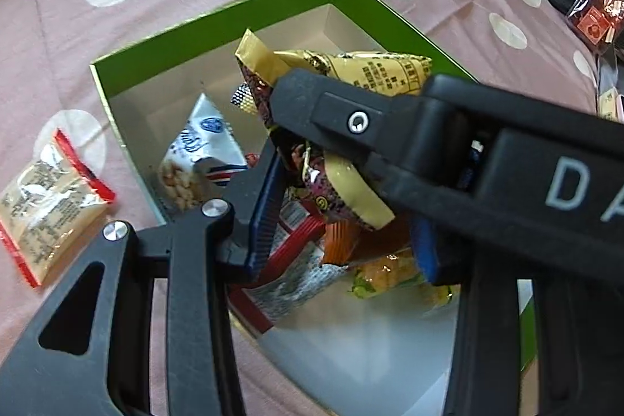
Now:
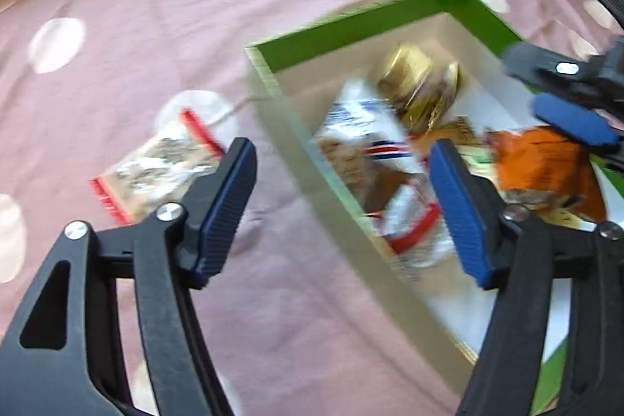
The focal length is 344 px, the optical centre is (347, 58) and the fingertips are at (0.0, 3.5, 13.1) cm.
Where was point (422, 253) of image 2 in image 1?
[288, 284]
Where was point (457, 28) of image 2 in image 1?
[343, 20]
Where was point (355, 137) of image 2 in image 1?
[192, 161]
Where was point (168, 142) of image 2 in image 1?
[40, 168]
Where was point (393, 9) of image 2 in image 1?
[258, 6]
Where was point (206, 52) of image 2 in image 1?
[80, 69]
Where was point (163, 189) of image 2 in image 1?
[38, 215]
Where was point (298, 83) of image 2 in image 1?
[159, 96]
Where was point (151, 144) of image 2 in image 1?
[28, 170]
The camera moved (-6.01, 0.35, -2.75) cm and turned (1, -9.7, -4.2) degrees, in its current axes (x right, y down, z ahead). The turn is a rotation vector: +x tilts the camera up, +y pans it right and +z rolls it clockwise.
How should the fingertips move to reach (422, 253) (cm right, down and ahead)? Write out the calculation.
Match in image 1: (288, 284)
Lens distortion: too large to triangulate
Depth by eye ≈ 18.1 cm
Right of the camera ≈ 4.6 cm
Down from the camera ≈ 11.9 cm
Offset = (right, down, depth) − fingertips = (4.6, 11.9, 18.1) − (0.0, 3.5, 13.1) = (4.6, 8.4, 5.0) cm
Would closing now pinch that exact spot? no
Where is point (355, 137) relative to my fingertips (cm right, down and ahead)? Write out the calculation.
Match in image 1: (192, 161)
Lens distortion: too large to triangulate
Depth by eye ≈ 20.0 cm
Right of the camera = (x − centre x) × depth / focal length = (355 − 347) × 20.0 / 344 = 0.5 cm
Down from the camera = (y − centre y) × depth / focal length = (137 − 58) × 20.0 / 344 = 4.6 cm
Offset = (right, down, depth) − fingertips = (0.5, 4.6, 20.0) − (0.0, 3.5, 13.1) = (0.5, 1.1, 6.9) cm
Would closing now pinch that exact spot? no
